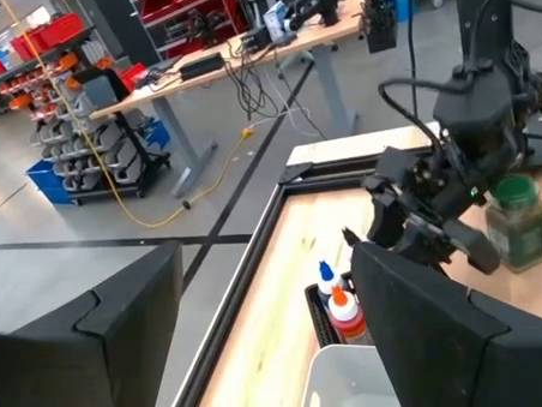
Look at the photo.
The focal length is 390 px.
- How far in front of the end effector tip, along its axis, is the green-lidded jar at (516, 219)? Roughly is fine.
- Looks like 28 cm.
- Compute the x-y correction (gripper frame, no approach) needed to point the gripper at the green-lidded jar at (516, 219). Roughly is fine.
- Shift 29 cm to the right and 11 cm down.
